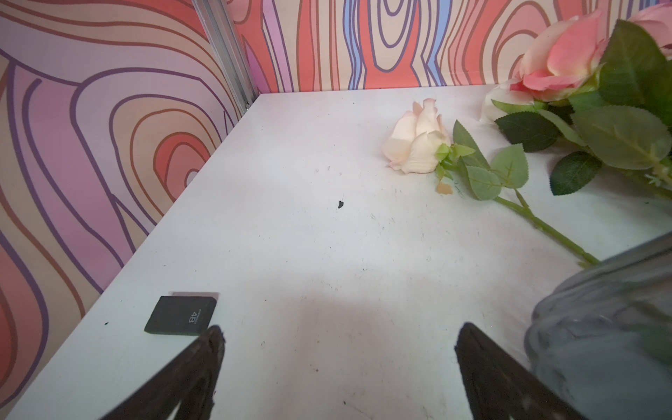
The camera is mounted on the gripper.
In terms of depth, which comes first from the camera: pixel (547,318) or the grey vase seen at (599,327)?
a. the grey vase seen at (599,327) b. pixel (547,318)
a

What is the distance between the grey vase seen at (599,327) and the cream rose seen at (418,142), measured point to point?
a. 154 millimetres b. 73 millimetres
a

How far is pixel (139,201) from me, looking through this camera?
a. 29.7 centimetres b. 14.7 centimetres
a

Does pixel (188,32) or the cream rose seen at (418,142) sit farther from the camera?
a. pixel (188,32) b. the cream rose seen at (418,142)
a

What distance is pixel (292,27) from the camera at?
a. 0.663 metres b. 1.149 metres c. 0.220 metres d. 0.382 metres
d

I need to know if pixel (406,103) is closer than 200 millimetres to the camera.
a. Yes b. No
b

